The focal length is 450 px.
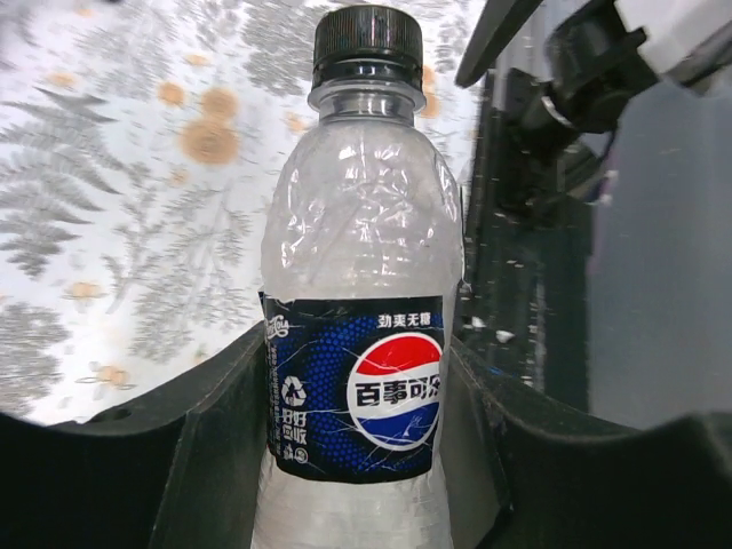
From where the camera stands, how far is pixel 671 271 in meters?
0.485

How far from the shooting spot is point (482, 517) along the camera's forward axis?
8.2 centimetres

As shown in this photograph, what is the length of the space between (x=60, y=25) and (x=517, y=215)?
17.20 inches

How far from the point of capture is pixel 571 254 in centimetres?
44.6

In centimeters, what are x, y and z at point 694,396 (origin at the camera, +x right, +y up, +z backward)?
(32.8, -11.4, -43.0)

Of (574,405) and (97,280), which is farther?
(574,405)

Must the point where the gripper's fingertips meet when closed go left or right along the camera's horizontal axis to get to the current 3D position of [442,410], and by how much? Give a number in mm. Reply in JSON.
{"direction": "right", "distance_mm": 22}

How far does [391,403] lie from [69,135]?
353mm

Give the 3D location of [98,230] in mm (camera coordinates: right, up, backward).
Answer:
(-183, 34, -316)

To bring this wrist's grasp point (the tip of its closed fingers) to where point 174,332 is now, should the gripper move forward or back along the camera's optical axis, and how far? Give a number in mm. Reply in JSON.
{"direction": "forward", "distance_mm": 157}

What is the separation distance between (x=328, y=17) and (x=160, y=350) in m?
0.252

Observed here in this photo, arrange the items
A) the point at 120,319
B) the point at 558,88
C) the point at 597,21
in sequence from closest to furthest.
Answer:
1. the point at 120,319
2. the point at 597,21
3. the point at 558,88

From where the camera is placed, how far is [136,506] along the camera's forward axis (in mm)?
60

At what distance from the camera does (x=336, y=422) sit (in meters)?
0.096

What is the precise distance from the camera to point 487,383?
9.3 cm

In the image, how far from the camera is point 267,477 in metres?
0.108

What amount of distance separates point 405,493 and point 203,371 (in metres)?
0.052

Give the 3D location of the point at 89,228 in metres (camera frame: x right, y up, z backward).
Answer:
(-0.189, 0.036, -0.315)

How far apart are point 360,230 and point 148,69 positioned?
369mm

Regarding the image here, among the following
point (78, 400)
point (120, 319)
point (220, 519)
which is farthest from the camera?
point (120, 319)

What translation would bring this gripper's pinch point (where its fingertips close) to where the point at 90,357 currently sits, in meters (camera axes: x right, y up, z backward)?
(-0.170, -0.033, -0.136)

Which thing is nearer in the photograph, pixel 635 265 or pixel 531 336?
pixel 531 336

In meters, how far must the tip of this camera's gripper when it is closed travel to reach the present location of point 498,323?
0.277

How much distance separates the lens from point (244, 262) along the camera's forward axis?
34.0 cm

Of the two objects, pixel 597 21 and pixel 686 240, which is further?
pixel 686 240

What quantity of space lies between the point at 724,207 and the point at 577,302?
30.5 centimetres

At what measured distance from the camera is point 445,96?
474 mm
